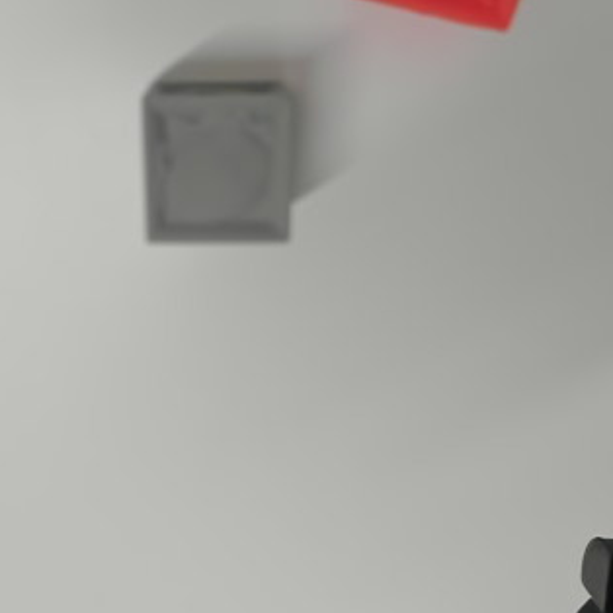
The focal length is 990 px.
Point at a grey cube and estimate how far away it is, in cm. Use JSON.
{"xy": [221, 147], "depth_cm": 35.7}
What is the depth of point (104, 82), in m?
0.401
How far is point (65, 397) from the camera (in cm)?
44.2
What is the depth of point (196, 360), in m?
0.436
